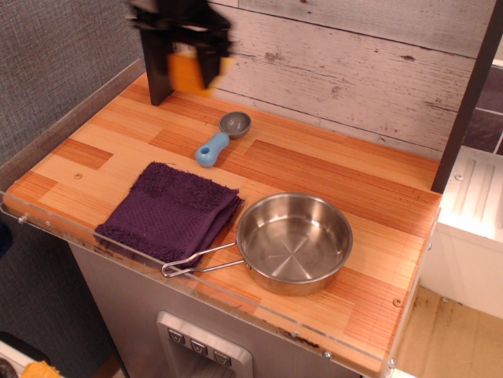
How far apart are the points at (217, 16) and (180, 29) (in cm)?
4.1
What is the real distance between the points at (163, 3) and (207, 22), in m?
0.037
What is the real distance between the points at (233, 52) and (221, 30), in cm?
2.5
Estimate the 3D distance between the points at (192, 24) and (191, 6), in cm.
1.5
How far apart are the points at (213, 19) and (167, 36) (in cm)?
5.4
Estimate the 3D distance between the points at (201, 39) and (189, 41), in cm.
1.4
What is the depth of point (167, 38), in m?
0.415
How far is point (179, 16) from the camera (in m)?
0.378
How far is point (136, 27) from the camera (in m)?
0.425
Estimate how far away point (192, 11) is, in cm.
38.5
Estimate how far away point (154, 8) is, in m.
0.396
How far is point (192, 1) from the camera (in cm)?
38.1
